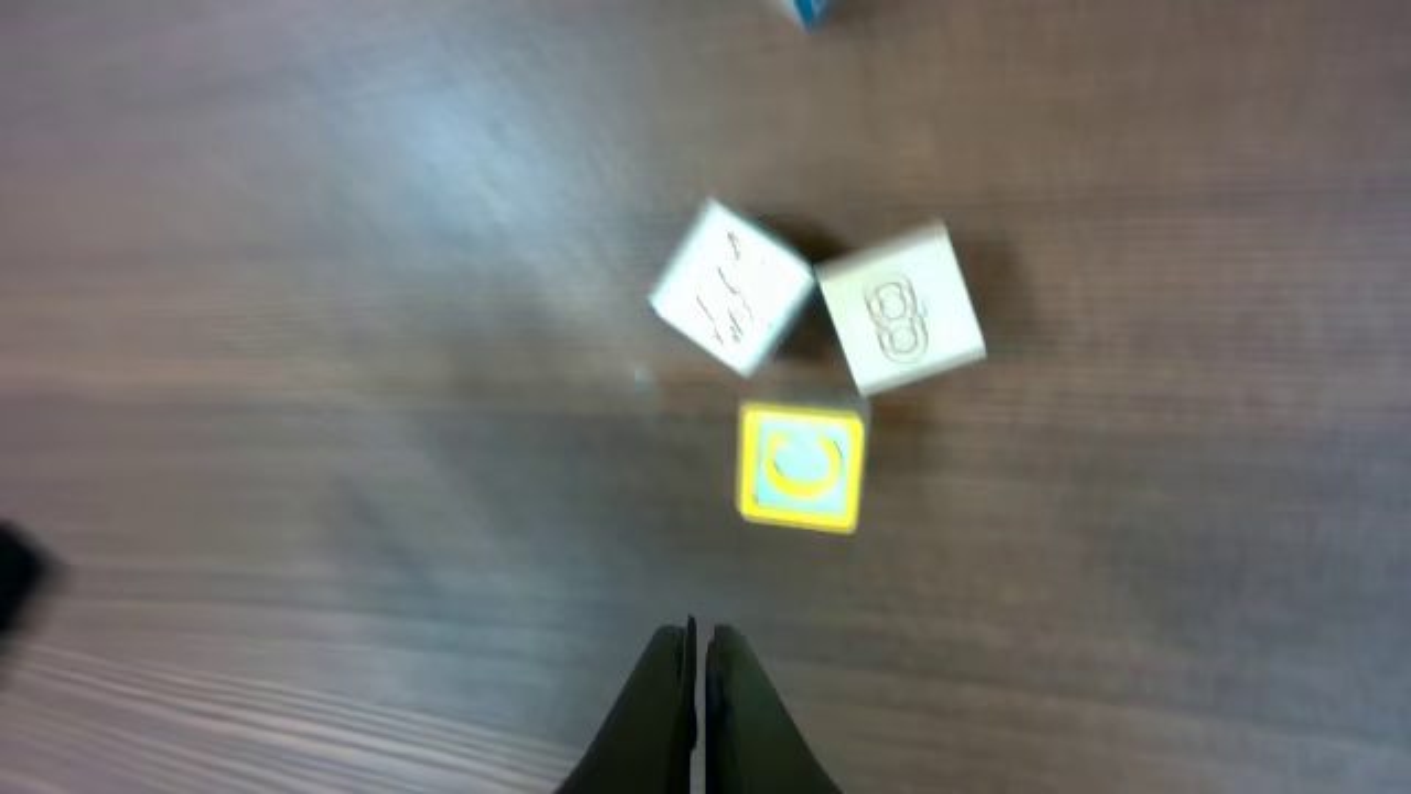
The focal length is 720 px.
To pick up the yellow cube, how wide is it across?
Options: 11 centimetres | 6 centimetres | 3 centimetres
3 centimetres
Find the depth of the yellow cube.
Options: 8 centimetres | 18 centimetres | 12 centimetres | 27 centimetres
18 centimetres
